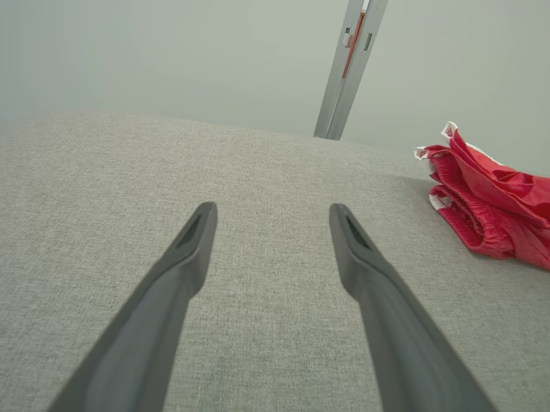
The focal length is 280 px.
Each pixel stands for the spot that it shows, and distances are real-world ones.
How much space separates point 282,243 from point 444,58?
678 mm

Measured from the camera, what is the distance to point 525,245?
0.814ft

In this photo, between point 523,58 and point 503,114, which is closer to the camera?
point 523,58

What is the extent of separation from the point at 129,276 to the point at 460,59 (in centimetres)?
80.5

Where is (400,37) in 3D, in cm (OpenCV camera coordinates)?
(28.3, -37.9, 60.9)

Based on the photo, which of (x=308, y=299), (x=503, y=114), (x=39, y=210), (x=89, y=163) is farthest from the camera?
(x=503, y=114)

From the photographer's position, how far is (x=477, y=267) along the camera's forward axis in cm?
24.8

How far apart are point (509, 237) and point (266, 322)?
0.748 feet

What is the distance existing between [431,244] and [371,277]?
223 mm

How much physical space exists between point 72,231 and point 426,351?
241mm

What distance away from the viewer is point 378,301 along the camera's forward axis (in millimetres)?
69

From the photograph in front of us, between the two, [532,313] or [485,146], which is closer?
[532,313]

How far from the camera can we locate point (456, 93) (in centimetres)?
68.8

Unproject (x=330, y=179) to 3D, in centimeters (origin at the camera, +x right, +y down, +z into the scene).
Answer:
(6.4, -3.0, 32.0)

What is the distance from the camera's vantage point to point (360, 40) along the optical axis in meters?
0.612

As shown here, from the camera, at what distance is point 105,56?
617 mm

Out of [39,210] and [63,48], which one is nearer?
[39,210]

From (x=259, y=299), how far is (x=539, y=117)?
951 millimetres

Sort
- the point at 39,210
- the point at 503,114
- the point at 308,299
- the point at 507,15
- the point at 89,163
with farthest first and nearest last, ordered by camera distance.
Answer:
1. the point at 503,114
2. the point at 507,15
3. the point at 89,163
4. the point at 39,210
5. the point at 308,299

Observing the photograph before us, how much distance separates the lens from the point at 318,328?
0.603 ft

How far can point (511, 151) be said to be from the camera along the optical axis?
0.793m

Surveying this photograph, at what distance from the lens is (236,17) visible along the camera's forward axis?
57.6 cm

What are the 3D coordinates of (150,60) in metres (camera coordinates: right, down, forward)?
(-0.292, -0.344, 0.625)
